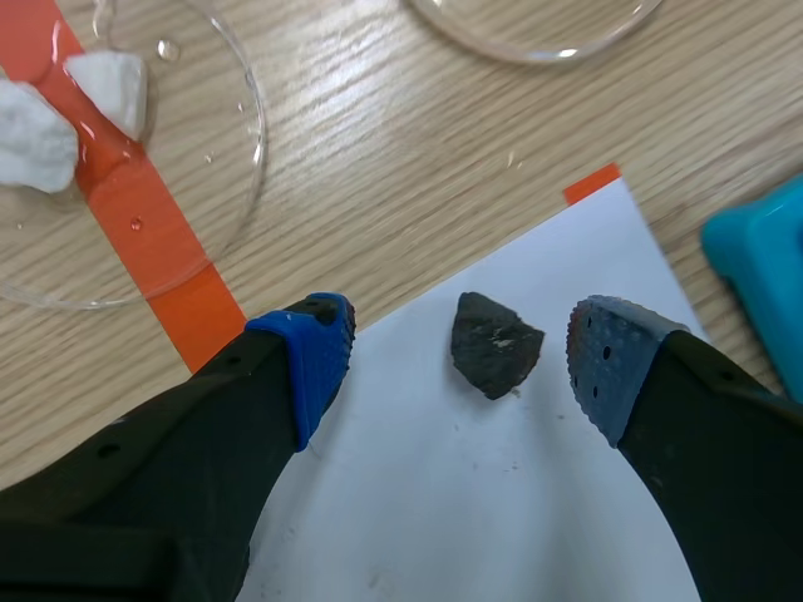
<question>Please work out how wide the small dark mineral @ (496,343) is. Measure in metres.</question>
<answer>0.025 m.</answer>
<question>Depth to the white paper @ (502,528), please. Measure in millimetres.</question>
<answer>144 mm.</answer>
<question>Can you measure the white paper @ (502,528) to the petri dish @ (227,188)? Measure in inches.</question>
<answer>4.9 in.</answer>
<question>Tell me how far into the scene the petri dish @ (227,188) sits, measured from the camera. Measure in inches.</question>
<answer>5.3 in.</answer>
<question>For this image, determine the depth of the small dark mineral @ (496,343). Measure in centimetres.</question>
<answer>12.8 cm.</answer>
